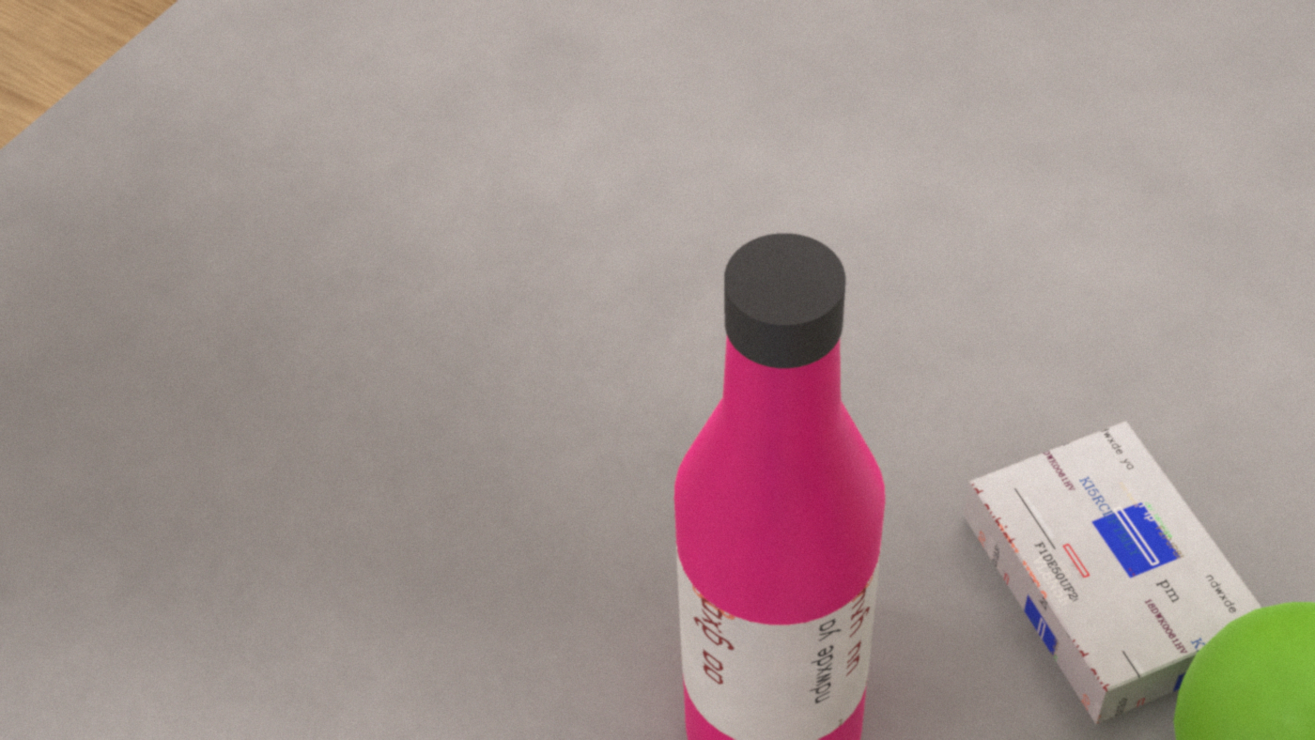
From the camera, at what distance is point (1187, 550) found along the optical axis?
2.184ft

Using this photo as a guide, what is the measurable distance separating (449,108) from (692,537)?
1.191 ft

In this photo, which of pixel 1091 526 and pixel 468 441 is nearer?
pixel 1091 526

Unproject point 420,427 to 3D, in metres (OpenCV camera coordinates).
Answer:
(-0.091, 0.022, 0.740)

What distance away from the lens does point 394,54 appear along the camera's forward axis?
87.0 cm

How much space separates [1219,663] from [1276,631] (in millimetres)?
20

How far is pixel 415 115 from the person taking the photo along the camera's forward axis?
0.846 m

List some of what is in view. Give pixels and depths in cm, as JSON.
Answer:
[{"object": "box", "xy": [1107, 566], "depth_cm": 66.3}]

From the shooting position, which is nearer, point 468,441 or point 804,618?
point 804,618

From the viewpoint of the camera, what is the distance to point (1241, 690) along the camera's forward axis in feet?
1.915

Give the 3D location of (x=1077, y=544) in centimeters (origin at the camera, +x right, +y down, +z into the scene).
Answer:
(14.6, 6.0, 66.9)

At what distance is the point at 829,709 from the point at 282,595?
0.214 m

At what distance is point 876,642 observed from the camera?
0.675 m

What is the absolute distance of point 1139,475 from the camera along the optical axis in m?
0.686

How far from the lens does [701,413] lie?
0.739 meters

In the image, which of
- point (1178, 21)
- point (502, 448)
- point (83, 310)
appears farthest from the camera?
point (1178, 21)

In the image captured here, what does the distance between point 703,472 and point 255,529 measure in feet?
0.810

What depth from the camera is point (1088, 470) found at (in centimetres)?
68.8
